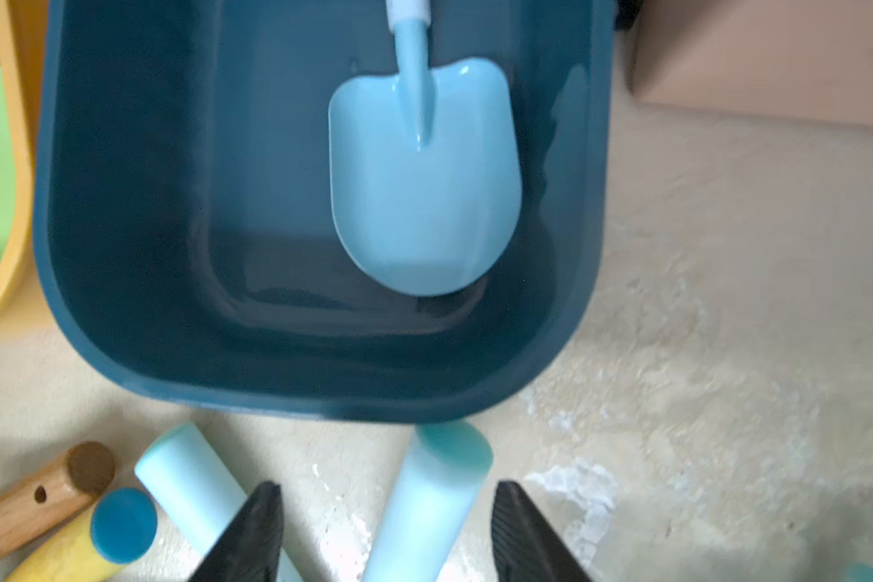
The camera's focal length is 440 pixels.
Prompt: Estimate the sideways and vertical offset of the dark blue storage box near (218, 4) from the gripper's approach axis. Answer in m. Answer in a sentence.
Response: The alignment correction needed for the dark blue storage box near (218, 4) in the end effector's frame is 0.076 m to the left and 0.099 m up.

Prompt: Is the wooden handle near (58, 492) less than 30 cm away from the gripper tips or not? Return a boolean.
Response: true

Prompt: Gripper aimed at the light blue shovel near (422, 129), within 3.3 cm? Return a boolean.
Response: false

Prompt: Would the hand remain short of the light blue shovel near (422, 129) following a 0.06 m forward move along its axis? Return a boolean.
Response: true

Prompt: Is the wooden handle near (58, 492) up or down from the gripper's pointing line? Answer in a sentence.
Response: To aim directly at the wooden handle near (58, 492), the end effector must shift, in its own frame, down.

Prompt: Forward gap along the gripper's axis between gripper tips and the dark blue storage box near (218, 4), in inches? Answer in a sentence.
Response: Ignoring sideways offset, the dark blue storage box near (218, 4) is ahead of the fingertips along the approach axis by 6.2 in.

